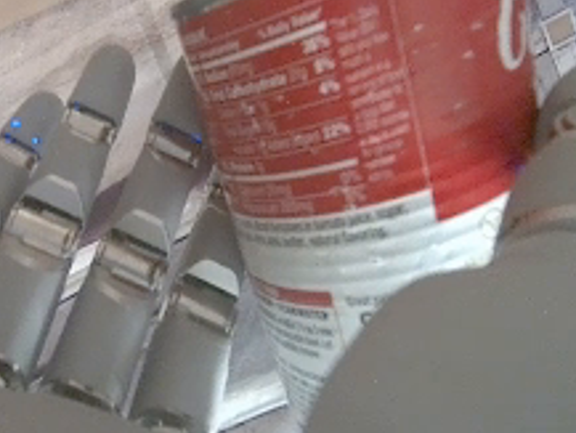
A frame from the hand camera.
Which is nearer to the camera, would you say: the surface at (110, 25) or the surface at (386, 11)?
surface at (386, 11)
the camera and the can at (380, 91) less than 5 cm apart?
No.
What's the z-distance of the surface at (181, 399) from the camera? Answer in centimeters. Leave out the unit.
10.9
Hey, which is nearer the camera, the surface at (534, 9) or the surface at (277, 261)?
surface at (277, 261)
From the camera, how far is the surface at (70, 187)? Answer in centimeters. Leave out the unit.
11.7
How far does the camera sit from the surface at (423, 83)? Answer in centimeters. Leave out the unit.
10.5
